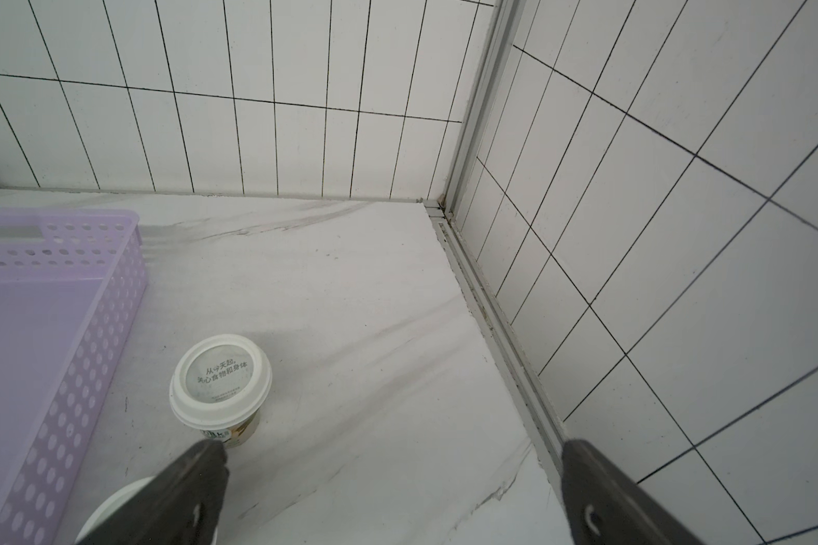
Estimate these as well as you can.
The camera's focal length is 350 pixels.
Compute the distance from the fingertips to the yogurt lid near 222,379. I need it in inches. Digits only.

9.1

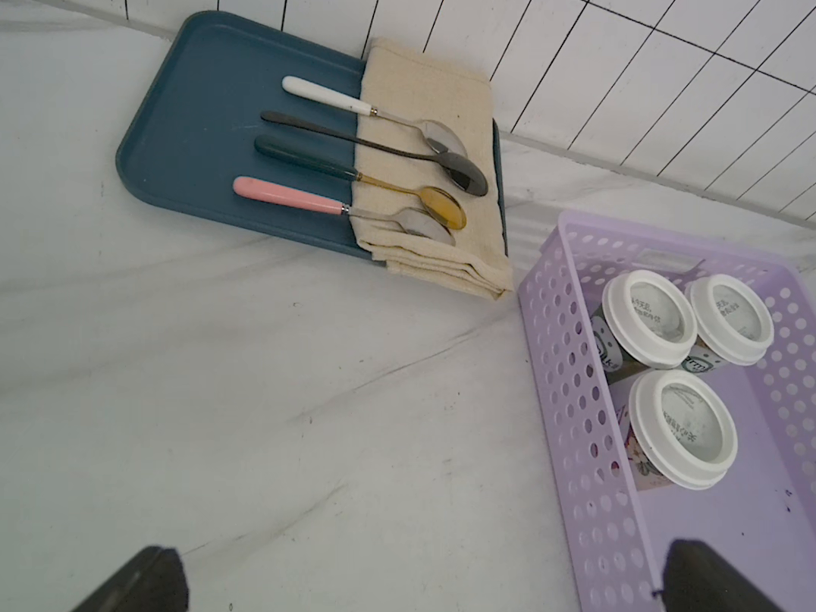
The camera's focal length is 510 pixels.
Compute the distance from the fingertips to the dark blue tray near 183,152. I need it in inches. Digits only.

14.6

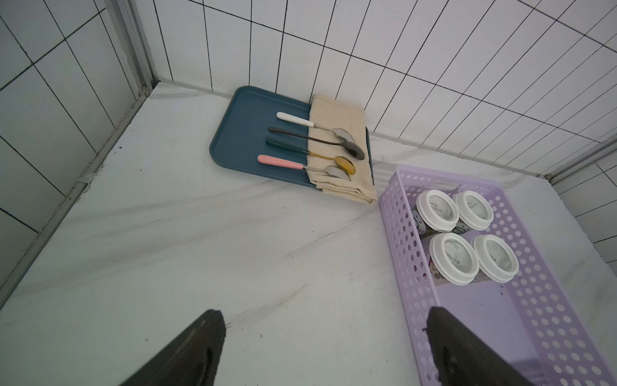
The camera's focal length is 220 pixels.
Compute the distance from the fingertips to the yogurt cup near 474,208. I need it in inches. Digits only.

16.2

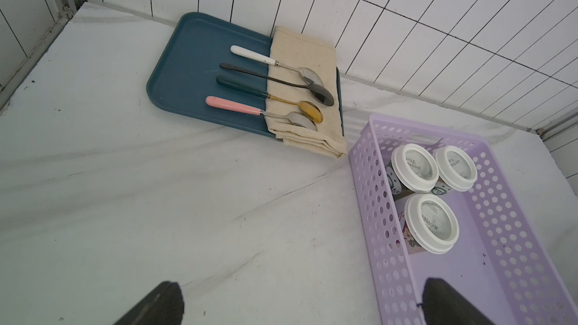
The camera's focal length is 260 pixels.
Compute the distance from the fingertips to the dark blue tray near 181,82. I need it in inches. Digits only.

14.7

